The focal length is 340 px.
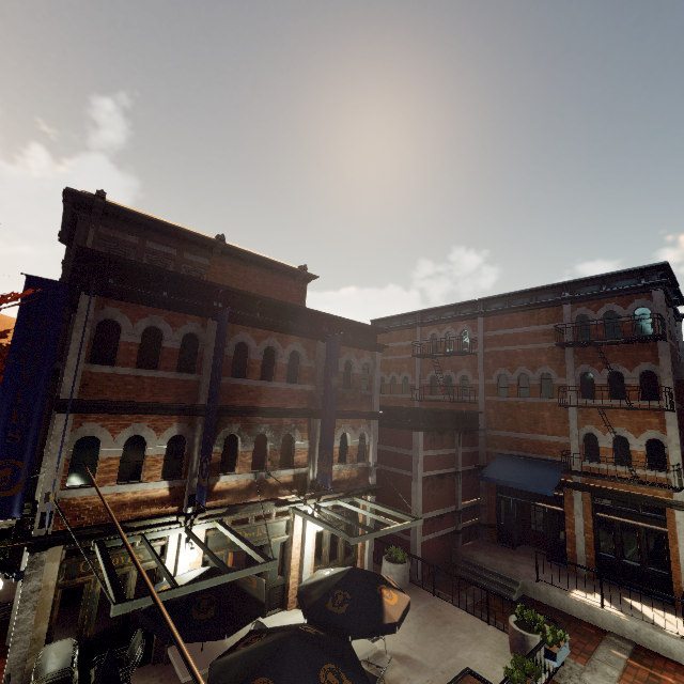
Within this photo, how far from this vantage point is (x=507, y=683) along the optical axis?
23.6 feet

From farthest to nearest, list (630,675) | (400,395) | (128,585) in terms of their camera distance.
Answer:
(400,395) → (630,675) → (128,585)

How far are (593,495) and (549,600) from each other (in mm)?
4322

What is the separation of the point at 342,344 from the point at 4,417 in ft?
31.3

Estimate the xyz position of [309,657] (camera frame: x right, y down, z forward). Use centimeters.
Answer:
(-54, 524, 567)

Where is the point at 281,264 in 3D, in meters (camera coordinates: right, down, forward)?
(-3.39, -4.35, 19.19)

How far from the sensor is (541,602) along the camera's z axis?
12320 mm

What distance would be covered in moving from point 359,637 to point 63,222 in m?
19.5

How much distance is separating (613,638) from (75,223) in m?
25.4

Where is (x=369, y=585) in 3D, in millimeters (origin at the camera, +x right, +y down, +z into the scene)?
(649, 5787, 8141)

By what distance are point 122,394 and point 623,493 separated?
17083 mm

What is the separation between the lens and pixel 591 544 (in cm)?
1337

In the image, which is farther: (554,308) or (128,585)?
(554,308)

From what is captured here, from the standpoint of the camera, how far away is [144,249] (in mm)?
15242

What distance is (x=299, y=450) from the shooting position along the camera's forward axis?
1167 cm

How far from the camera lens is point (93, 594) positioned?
7.86 metres

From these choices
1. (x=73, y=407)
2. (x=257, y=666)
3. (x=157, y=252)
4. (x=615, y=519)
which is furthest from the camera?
(x=157, y=252)

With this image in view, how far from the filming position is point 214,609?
283 inches

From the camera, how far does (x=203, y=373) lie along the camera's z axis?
9.66 metres

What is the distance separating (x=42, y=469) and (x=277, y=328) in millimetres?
7603

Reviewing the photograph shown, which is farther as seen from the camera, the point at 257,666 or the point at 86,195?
the point at 86,195

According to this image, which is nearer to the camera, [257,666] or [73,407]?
[257,666]

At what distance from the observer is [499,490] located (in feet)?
54.0
